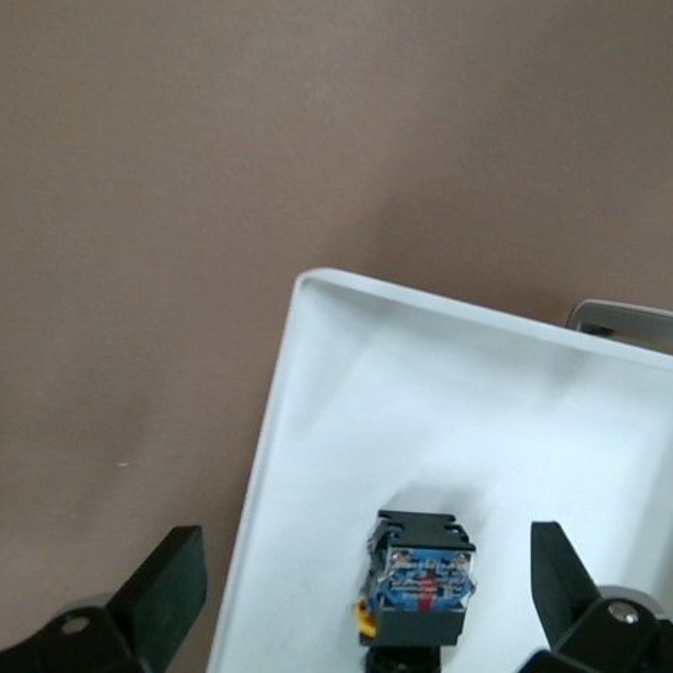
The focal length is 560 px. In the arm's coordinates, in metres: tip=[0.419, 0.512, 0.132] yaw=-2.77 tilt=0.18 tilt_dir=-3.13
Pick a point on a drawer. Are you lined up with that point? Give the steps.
Drawer: pixel (329, 401)
Where the gripper would land: (350, 456)
Gap right in the image ≈ -0.007 m
Gap up in the image ≈ 0.023 m
Image right, in the arm's axes = (cos(yaw), sin(yaw)) = (cos(-2.77), sin(-2.77)) = (-0.932, -0.363)
Image up, in the arm's axes = (-sin(yaw), cos(yaw)) = (0.363, -0.932)
Move = gap right × image right + gap up × image up = -0.007 × (-0.932, -0.363) + 0.023 × (0.363, -0.932) = (0.015, -0.019) m
Goal = tip + move = (0.419, 0.512) + (0.015, -0.019) = (0.434, 0.493) m
Length of the move = √(0.015² + (-0.019)²) = 0.024 m
Lined up (within 0.02 m)? 0.024 ≥ 0.02, so no
